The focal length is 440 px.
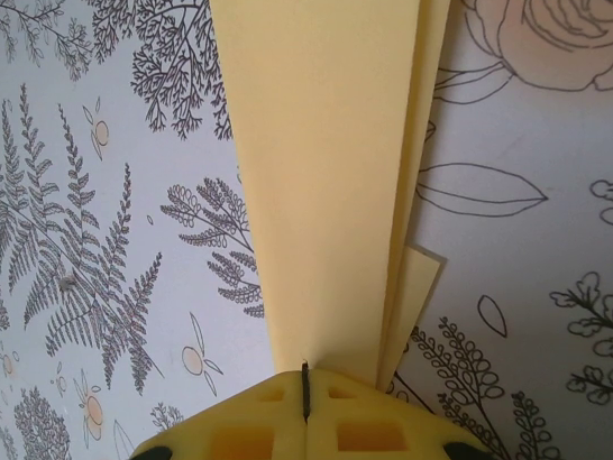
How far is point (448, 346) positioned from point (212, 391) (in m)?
0.068

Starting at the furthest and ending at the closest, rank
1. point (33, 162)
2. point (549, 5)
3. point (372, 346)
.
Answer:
1. point (33, 162)
2. point (372, 346)
3. point (549, 5)

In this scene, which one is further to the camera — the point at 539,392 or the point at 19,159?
the point at 19,159

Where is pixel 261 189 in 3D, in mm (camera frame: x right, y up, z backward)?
(-10, 9, -93)

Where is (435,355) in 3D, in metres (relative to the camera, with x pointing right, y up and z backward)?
(0.023, -0.022, -0.078)

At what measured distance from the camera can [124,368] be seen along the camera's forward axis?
14.2cm

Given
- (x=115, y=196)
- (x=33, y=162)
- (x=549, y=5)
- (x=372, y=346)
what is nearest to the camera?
(x=549, y=5)

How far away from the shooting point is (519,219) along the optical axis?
67 mm

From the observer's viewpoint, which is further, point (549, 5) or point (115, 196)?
point (115, 196)

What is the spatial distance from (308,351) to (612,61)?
0.071 meters

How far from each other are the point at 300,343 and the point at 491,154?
53 millimetres

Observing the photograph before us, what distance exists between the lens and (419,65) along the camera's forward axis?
7.0cm

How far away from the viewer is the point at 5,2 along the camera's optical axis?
16.1cm

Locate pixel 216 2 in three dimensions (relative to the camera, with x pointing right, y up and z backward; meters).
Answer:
(-0.020, 0.050, -0.095)

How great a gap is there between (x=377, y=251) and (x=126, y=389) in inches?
4.28

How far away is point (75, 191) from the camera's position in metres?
0.146

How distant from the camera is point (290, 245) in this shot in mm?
90

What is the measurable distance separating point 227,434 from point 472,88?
2.67 inches

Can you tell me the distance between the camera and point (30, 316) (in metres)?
0.183

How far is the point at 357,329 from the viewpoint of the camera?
0.275ft

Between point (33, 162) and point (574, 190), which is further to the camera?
point (33, 162)

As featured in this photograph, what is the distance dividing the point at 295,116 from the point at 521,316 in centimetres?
5.2

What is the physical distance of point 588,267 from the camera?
0.062m
